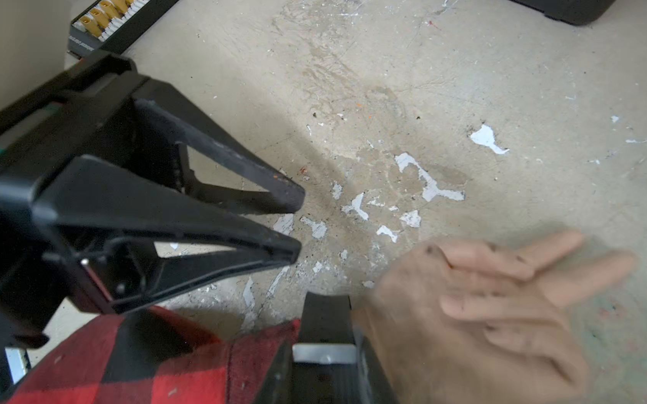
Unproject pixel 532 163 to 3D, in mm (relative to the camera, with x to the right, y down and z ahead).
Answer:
(173, -30, 217)

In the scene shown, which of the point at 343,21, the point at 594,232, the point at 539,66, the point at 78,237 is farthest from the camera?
the point at 343,21

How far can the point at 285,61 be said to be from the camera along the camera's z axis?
0.278 metres

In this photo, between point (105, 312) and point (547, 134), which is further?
point (547, 134)

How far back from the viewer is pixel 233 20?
30.8 cm

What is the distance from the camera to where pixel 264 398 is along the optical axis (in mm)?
66

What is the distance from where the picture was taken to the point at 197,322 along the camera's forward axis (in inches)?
7.41

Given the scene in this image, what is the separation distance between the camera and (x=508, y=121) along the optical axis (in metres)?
0.233

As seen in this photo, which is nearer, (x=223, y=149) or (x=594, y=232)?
(x=223, y=149)

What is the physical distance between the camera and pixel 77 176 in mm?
73

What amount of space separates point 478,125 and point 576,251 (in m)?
0.116

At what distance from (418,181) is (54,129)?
0.214m

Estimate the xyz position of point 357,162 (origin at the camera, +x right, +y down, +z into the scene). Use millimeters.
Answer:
(29, -32, 228)

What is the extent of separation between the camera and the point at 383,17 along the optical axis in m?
0.292

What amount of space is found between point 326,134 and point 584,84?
0.795 feet

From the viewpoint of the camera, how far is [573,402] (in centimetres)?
15.8

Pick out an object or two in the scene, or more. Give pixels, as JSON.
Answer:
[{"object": "red checked sleeve", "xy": [112, 374]}]

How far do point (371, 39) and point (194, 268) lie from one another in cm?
27.5
